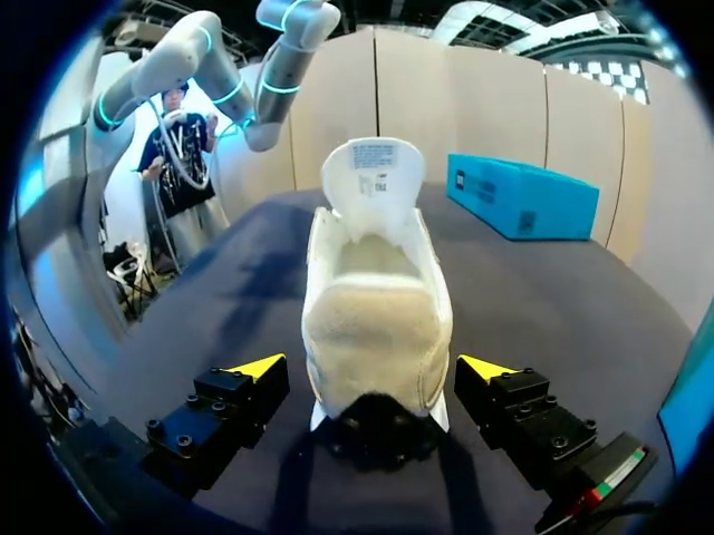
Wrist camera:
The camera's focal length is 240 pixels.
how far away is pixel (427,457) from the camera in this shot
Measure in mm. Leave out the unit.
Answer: 117
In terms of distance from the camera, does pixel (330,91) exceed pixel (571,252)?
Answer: yes
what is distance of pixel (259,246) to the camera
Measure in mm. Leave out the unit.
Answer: 407
